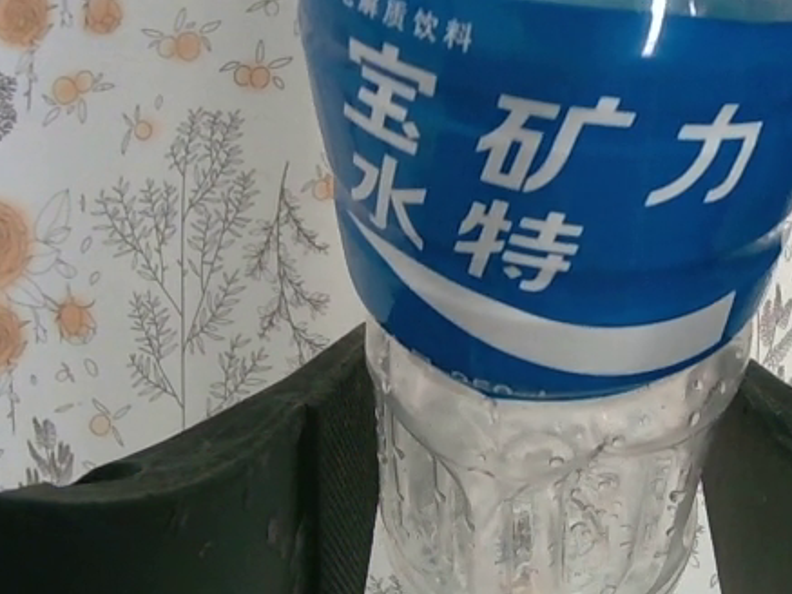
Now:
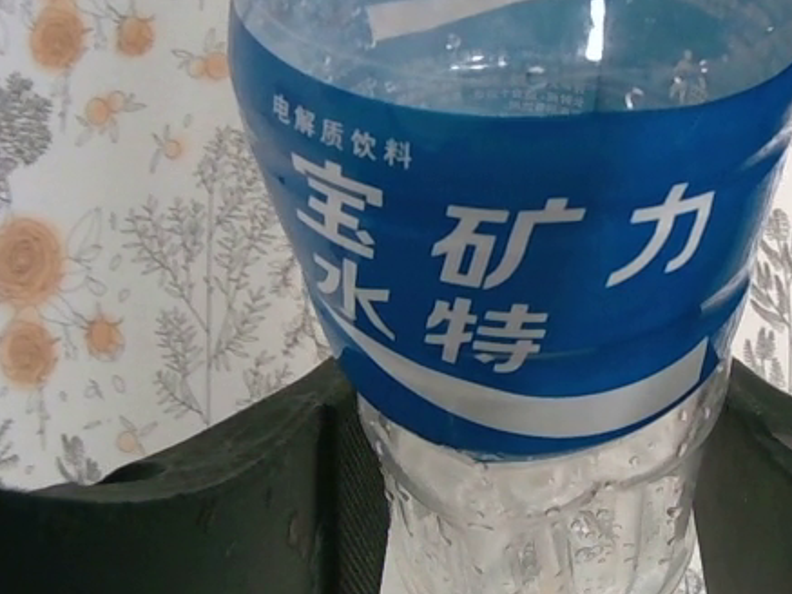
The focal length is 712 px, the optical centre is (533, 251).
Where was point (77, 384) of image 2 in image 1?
[47, 367]
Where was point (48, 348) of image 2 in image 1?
[16, 331]
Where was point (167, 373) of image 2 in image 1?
[141, 357]
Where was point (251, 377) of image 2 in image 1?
[226, 360]
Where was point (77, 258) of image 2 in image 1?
[45, 240]
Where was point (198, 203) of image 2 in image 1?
[171, 186]
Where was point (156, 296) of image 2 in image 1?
[129, 278]
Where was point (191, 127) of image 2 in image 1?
[162, 108]
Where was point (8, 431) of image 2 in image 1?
out of view
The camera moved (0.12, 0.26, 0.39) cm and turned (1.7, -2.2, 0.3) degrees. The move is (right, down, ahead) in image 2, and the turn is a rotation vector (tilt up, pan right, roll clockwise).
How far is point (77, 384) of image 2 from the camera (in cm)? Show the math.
Match in image 1: (47, 367)
Lens distortion: small
Without the rotation = (47, 367) rotated by (-1.7, 2.2, -0.3) degrees = (84, 388)
Parallax in x = 84 - 77 = 7 px, too small to triangulate
Depth ≈ 31.7 cm
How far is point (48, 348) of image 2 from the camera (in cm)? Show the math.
Match in image 1: (16, 331)
Lens distortion: small
Without the rotation = (16, 331) rotated by (-1.7, 2.2, -0.3) degrees = (55, 353)
Parallax in x = 55 - 48 = 7 px, too small to triangulate
Depth ≈ 32.0 cm
